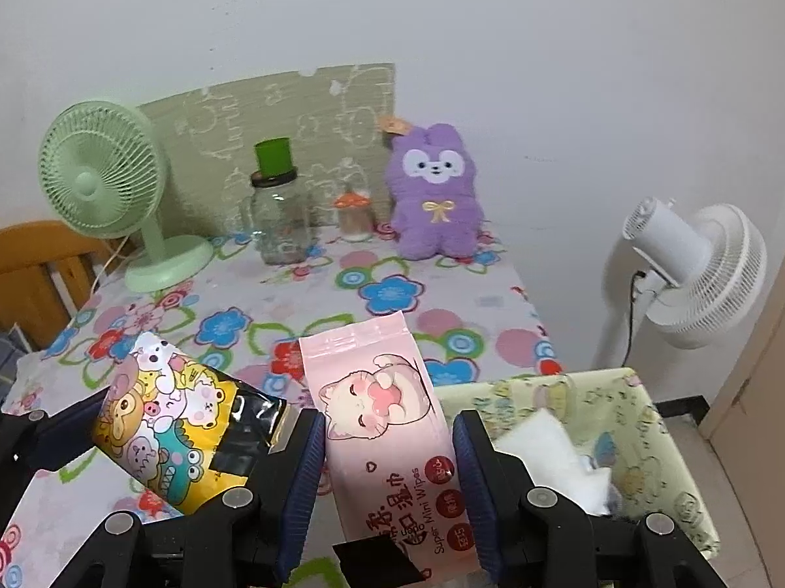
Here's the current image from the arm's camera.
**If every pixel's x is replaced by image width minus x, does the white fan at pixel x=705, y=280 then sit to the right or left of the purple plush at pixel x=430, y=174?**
left

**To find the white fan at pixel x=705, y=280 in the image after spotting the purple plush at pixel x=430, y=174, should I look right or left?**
right

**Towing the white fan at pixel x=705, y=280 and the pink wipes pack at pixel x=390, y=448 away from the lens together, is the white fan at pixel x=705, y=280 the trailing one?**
no

